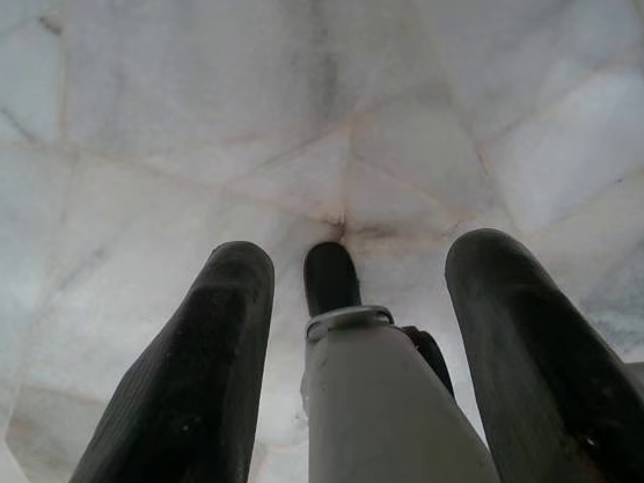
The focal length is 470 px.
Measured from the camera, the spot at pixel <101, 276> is 62.7 cm away.
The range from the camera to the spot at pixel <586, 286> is 64.7 cm.
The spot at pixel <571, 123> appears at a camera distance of 63.7 cm.
